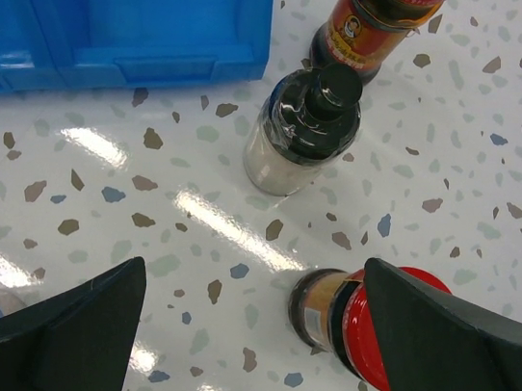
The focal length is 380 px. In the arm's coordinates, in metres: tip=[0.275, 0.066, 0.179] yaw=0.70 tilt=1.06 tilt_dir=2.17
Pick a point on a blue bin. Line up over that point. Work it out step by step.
Blue bin: at (5, 25)
Spot straight below the gripper: (223, 278)
Offset right in the image ≈ -0.184 m
Offset up in the image ≈ 0.204 m
Image right, in the arm's axes = (cos(yaw), sin(yaw)) = (cos(0.70), sin(0.70)) = (0.765, 0.644)
Image up, in the arm's axes = (-sin(yaw), cos(yaw)) = (-0.644, 0.765)
Move = offset right × image right + offset up × image up = -0.184 × (0.765, 0.644) + 0.204 × (-0.644, 0.765) = (-0.272, 0.038) m
Goal = tip + move = (0.275, 0.066) + (-0.272, 0.038) = (0.003, 0.104) m
Length of the move = √((-0.272)² + 0.038²) = 0.275 m
Already lined up (within 0.02 m)? 0.275 ≥ 0.02, so no
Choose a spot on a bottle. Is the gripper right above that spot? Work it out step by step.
Bottle: at (309, 119)
Spot straight below the gripper: (223, 278)
Offset right in the image ≈ 0.039 m
Offset up in the image ≈ 0.087 m
Image right, in the arm's axes = (cos(yaw), sin(yaw)) = (cos(0.70), sin(0.70)) = (0.765, 0.644)
Image up, in the arm's axes = (-sin(yaw), cos(yaw)) = (-0.644, 0.765)
Move = offset right × image right + offset up × image up = 0.039 × (0.765, 0.644) + 0.087 × (-0.644, 0.765) = (-0.026, 0.092) m
Goal = tip + move = (0.275, 0.066) + (-0.026, 0.092) = (0.249, 0.158) m
Length of the move = √((-0.026)² + 0.092²) = 0.096 m
Lined up (within 0.02 m)? 0.096 ≥ 0.02, so no
